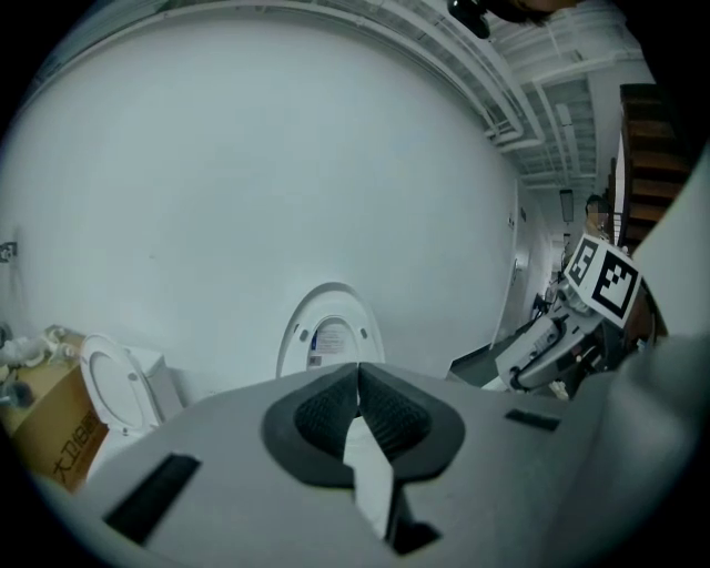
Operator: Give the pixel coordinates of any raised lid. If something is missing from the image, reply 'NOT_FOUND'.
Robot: 330,340
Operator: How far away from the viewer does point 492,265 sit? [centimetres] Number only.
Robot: 122.4
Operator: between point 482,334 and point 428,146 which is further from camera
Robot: point 482,334
